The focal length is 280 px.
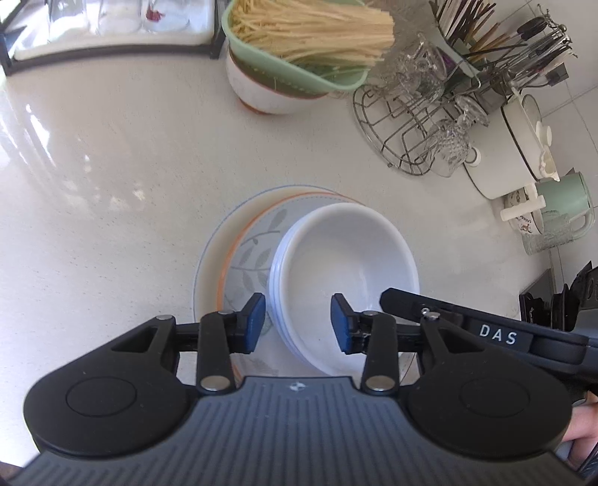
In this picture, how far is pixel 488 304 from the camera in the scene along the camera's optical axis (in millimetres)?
408

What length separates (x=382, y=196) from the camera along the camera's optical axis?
0.336 meters

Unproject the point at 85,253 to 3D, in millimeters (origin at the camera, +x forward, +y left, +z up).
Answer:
(173, 168, -14)

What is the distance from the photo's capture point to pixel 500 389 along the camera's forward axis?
48 millimetres

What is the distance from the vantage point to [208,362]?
68 mm

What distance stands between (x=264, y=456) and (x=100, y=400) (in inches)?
1.57

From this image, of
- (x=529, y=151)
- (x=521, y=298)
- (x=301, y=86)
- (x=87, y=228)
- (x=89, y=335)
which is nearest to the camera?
(x=89, y=335)

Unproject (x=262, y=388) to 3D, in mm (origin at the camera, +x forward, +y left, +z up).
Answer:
(58, 9, -36)

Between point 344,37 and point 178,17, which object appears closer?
point 344,37

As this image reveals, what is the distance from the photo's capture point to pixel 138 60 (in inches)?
9.09

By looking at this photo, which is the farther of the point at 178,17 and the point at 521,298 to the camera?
the point at 521,298

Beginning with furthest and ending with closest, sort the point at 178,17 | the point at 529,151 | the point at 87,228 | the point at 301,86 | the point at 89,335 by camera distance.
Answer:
the point at 529,151, the point at 178,17, the point at 301,86, the point at 87,228, the point at 89,335

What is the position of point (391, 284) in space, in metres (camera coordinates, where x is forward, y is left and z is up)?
(0.199, -0.069, -0.037)

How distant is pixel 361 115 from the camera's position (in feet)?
1.191

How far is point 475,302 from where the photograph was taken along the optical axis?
38.7 cm

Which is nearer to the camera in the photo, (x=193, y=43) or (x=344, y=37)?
(x=344, y=37)

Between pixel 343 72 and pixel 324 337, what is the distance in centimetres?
22.2

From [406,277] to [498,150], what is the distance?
412 mm

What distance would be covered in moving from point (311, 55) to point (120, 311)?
26.1 centimetres

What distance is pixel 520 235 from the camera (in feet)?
1.917

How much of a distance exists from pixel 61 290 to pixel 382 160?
15.15 inches

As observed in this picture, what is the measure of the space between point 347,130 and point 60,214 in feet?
1.094

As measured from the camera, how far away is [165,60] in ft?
0.809
